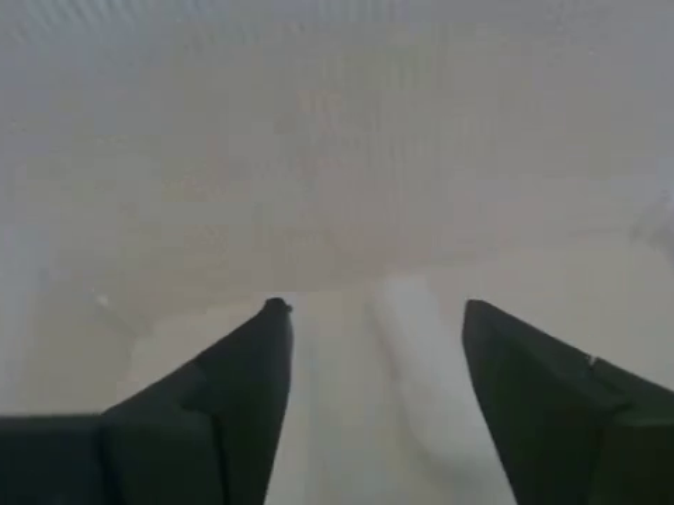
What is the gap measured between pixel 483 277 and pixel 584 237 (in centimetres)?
5.4

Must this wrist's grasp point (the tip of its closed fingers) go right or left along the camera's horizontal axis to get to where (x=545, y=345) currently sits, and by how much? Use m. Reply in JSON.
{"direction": "right", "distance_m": 0.026}

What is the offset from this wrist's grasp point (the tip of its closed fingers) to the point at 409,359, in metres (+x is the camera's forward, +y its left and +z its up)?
(0.093, -0.021, -0.029)

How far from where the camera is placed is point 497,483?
17.1 centimetres

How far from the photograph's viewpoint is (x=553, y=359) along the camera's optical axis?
0.073 meters

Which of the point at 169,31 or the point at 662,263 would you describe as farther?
the point at 662,263

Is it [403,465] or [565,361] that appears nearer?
[565,361]

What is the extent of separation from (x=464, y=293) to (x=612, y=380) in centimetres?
14.9

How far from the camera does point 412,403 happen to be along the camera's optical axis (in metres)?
0.191

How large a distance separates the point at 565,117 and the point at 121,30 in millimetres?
148

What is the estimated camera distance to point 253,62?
0.133 m

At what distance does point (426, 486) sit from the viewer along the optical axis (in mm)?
173

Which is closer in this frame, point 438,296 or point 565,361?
point 565,361

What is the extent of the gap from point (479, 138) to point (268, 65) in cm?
8.1

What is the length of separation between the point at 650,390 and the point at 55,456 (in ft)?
0.240

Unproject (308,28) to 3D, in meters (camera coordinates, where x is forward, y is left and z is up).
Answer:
(0.127, 0.008, 0.063)

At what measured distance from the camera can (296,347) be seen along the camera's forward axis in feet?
0.696

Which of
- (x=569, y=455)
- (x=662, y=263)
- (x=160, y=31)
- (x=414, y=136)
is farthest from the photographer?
(x=662, y=263)

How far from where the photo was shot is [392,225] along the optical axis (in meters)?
0.197

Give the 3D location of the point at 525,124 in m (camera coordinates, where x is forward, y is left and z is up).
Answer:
(0.165, -0.069, 0.047)

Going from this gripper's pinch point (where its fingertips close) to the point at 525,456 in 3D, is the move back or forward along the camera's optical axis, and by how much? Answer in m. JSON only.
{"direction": "back", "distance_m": 0.031}

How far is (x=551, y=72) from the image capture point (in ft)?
0.489

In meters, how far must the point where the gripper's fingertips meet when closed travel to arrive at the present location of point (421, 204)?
0.093

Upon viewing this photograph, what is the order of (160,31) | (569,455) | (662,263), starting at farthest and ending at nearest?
(662,263), (160,31), (569,455)

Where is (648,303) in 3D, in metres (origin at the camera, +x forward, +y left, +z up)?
(0.198, -0.137, -0.023)

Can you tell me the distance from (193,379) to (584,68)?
15.5cm

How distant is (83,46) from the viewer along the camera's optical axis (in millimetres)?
124
